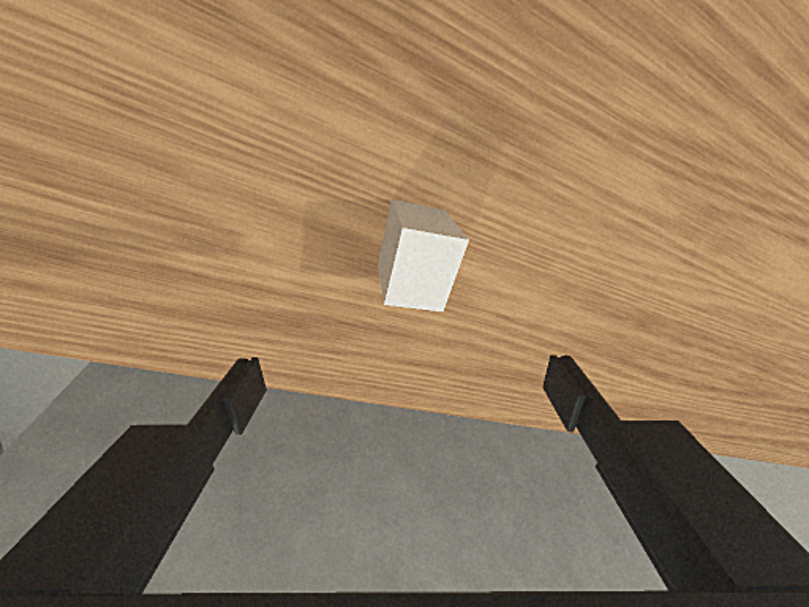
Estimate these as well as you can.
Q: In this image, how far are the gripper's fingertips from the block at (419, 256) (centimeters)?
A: 7.6 cm
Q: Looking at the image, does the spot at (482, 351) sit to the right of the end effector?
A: yes
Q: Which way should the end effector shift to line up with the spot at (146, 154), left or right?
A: left
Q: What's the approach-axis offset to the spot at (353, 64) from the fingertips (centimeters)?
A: 11.0 cm
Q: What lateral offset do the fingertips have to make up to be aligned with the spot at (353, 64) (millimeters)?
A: left by 26 mm
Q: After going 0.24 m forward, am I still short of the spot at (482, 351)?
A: no
